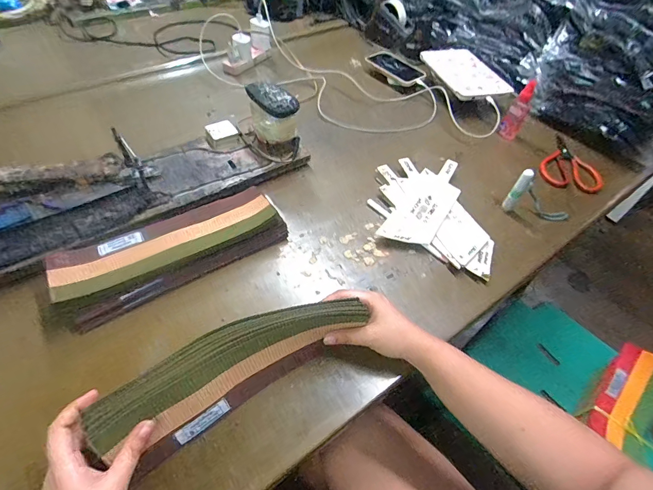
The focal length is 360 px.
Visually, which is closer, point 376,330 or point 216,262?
point 376,330

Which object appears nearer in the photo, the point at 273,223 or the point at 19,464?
the point at 19,464

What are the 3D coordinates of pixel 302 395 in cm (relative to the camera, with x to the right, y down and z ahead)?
(-2.8, 17.3, 41.5)

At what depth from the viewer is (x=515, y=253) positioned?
591mm

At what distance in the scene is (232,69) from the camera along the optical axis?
91.3cm

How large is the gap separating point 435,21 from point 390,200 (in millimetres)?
725

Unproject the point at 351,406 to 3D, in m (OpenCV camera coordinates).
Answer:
(0.029, 0.186, 0.417)

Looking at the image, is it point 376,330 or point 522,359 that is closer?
point 376,330

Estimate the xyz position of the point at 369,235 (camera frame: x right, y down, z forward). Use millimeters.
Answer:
(69, -15, 582)

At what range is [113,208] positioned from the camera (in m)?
0.528

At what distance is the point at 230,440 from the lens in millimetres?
388

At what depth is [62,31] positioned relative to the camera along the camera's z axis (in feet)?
3.347

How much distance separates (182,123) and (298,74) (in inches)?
12.81

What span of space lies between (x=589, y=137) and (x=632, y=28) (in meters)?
0.219

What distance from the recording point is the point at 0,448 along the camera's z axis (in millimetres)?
370

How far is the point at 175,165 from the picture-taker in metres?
0.614

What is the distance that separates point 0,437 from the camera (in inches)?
14.80

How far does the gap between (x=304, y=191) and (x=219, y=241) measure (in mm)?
189

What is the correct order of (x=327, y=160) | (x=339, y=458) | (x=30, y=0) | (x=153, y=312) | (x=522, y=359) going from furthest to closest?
(x=30, y=0) > (x=522, y=359) > (x=327, y=160) > (x=339, y=458) > (x=153, y=312)

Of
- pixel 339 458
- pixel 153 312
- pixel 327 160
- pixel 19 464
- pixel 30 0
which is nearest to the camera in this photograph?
pixel 19 464

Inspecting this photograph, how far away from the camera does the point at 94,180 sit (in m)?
0.528

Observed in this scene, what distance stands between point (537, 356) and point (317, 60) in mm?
968

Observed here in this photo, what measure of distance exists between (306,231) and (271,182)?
0.419 feet
